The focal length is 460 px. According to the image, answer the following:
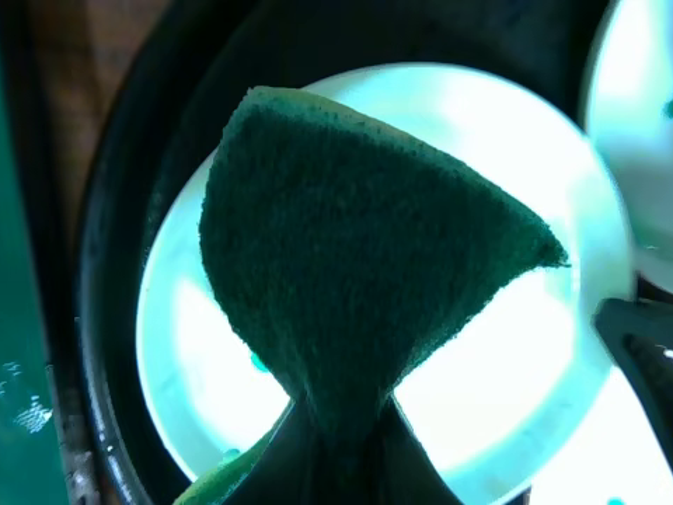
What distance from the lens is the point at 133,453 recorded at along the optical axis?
0.542ft

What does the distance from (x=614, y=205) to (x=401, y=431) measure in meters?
0.151

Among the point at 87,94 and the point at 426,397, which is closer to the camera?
the point at 87,94

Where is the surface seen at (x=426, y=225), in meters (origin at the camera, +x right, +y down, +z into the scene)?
(0.016, -0.005, 0.082)

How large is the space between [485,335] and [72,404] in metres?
0.165

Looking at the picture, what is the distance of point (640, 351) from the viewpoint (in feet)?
0.555

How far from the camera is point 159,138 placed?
0.149 meters

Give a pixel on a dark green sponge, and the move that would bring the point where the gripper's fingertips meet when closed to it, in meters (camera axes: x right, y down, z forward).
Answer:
(355, 223), offset (0.003, -0.039, -0.015)

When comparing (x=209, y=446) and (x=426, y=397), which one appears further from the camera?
(x=426, y=397)

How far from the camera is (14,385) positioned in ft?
0.525

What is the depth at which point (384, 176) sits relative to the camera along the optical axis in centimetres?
8.2

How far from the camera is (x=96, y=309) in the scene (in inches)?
5.98

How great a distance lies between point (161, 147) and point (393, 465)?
126mm

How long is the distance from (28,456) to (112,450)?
3.3 cm

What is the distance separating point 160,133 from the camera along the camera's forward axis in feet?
0.488

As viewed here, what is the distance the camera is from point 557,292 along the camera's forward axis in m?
0.196

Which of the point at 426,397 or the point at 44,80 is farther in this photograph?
the point at 426,397

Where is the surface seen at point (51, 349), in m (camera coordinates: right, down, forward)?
(-0.100, 0.034, 0.160)
